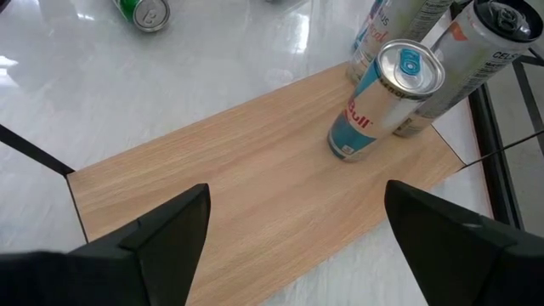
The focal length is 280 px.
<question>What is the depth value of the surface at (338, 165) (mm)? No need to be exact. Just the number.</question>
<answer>310</answer>
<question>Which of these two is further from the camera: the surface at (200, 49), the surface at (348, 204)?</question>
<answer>surface at (200, 49)</answer>
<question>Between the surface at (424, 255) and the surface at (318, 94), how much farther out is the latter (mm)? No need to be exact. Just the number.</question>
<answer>260</answer>
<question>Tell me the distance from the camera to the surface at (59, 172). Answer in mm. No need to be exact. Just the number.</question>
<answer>260</answer>
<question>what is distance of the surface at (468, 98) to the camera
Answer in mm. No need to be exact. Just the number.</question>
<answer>438</answer>
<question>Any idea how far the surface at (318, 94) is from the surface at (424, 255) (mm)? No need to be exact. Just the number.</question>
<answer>281</answer>
